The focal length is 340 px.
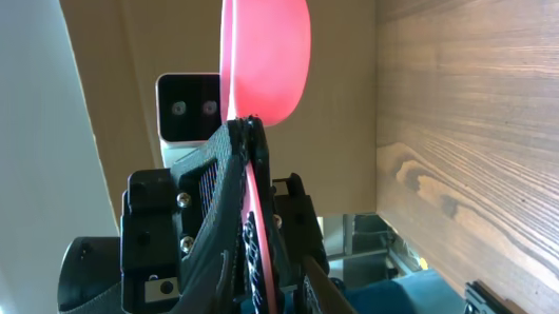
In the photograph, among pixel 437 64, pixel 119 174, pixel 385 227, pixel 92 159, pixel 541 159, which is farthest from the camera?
pixel 385 227

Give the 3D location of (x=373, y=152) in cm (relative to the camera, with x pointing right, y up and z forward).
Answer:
(25.9, 1.3, 95.4)

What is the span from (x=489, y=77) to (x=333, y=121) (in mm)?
430

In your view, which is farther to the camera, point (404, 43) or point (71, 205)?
point (71, 205)

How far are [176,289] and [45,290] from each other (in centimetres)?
286.6

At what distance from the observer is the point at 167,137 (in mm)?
196

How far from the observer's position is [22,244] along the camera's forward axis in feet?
7.320

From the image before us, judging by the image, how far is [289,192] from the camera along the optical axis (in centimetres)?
20.0

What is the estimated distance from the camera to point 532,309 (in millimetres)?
502

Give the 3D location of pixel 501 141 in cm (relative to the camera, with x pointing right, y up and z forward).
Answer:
(32.5, 2.3, 51.2)

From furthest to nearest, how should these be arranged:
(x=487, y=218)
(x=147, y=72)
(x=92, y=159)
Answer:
1. (x=92, y=159)
2. (x=147, y=72)
3. (x=487, y=218)

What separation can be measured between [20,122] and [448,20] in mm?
2364

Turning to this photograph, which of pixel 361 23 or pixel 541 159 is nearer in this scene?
pixel 541 159

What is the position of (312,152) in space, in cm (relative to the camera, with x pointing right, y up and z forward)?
(8.8, 1.3, 92.7)

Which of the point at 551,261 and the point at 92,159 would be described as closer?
the point at 551,261

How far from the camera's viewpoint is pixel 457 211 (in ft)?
2.096

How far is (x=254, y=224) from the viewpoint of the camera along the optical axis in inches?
4.23

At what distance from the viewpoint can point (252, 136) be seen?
0.111m

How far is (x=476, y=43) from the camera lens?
534 mm

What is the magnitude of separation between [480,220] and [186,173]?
0.575 meters

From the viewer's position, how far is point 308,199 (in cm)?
19.7

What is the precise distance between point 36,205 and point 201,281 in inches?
104.34
